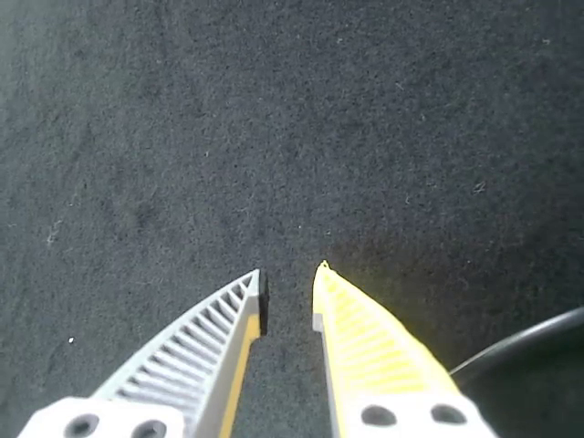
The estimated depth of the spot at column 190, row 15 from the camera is 212 millimeters.
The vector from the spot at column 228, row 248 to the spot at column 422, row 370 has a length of 105 millimeters.
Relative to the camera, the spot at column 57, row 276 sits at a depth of 205 millimeters.
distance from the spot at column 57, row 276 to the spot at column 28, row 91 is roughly 115 millimeters
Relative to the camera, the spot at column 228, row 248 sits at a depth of 175 millimeters.
